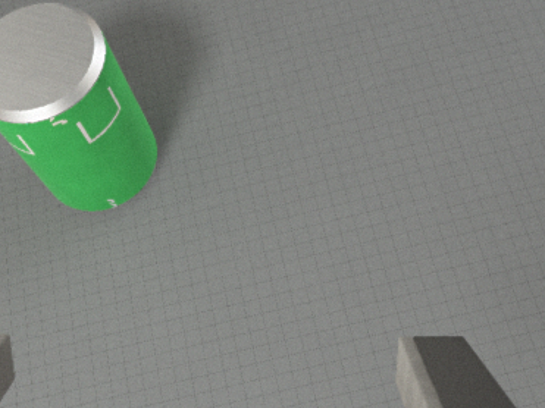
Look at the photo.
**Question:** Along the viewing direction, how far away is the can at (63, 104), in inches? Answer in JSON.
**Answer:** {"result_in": 14.5}

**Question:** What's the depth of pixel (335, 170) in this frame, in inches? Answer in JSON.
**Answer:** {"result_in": 18.0}

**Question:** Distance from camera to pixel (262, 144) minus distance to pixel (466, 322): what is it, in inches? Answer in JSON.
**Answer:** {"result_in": 2.6}

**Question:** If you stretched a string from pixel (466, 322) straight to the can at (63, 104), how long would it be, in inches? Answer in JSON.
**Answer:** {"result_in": 9.5}

